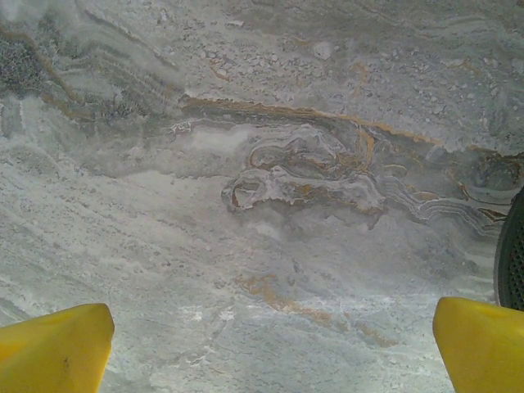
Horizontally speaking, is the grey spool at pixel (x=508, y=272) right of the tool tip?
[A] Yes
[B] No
[A] Yes
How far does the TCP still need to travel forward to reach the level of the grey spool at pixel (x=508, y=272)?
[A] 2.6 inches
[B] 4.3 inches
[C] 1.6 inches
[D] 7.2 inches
[B] 4.3 inches
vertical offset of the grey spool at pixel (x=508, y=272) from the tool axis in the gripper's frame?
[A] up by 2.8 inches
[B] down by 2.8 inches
[B] down by 2.8 inches
